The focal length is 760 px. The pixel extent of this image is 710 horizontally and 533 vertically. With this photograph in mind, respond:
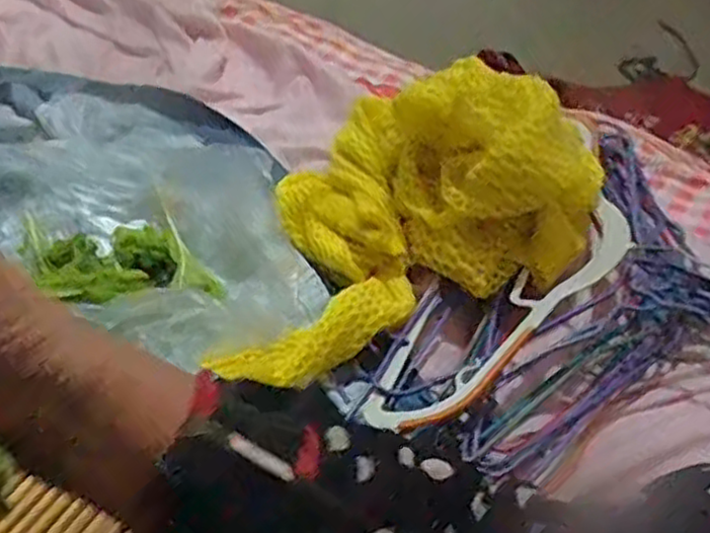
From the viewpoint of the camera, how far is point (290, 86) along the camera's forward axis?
0.80 meters

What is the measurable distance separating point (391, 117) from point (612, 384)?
27.4 cm

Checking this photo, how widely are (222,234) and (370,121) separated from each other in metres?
0.16

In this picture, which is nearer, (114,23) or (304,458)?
(304,458)

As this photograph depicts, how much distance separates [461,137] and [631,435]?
0.24 m

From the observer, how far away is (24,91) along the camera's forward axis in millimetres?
715

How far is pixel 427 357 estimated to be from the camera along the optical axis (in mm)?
565

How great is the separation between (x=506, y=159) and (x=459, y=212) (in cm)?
5.2

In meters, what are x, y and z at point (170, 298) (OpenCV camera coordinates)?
(-0.116, 0.020, 0.473)

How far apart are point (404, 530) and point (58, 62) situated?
72.1 cm

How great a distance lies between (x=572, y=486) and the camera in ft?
1.58

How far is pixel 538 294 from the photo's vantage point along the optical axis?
0.58m

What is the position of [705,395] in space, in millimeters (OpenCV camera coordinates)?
(238, 88, 510)

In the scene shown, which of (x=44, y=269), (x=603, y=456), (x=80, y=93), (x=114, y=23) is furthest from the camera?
(x=114, y=23)

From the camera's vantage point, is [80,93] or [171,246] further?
[80,93]

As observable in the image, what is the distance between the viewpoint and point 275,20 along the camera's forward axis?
929 millimetres

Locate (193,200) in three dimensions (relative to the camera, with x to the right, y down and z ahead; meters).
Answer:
(-0.130, -0.053, 0.615)

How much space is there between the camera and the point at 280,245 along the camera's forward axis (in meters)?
0.59

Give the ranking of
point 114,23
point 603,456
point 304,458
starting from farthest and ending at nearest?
point 114,23 > point 603,456 > point 304,458

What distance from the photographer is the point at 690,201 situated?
69.1 cm

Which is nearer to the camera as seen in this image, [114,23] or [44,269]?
[44,269]

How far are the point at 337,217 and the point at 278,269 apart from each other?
0.06m

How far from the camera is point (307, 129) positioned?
0.75 m
